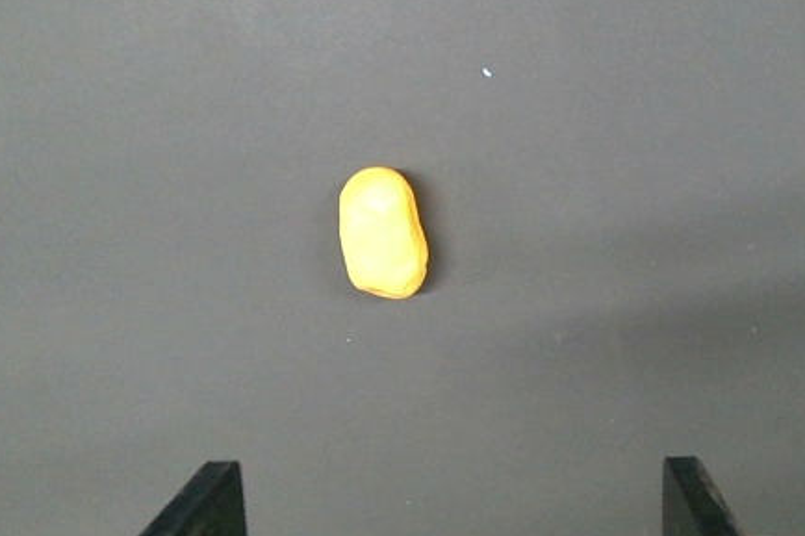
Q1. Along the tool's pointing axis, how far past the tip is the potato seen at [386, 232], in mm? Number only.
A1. 322

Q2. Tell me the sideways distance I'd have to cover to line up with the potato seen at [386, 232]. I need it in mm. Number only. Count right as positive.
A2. -67

